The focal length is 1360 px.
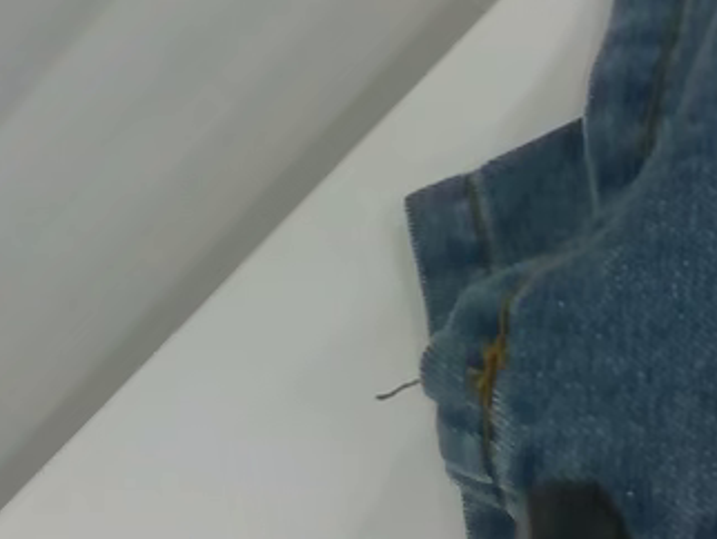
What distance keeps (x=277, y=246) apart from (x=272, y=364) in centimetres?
3.0

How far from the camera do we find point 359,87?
1.140 ft

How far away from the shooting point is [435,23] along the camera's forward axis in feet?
1.128

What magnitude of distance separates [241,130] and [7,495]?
11.3cm

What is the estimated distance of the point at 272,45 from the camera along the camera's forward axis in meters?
0.353

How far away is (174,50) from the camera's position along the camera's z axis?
13.81 inches

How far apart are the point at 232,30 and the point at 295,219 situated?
2.21 inches

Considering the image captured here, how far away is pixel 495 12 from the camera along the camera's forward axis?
32.6 centimetres

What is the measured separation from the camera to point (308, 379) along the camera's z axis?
31.5 centimetres

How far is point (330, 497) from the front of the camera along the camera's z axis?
0.305 m

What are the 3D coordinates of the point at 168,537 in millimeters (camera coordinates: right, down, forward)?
(-44, 63, 317)

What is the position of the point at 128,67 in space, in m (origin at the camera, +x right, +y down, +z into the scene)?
(-0.059, -0.052, 0.351)

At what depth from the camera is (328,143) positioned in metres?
0.346

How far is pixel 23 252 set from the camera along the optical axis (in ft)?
1.193

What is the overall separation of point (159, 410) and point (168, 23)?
9.9 centimetres

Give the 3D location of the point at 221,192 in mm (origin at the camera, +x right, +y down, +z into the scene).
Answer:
(-36, -20, 356)

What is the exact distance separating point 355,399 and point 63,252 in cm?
10.1

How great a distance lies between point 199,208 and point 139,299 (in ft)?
0.094
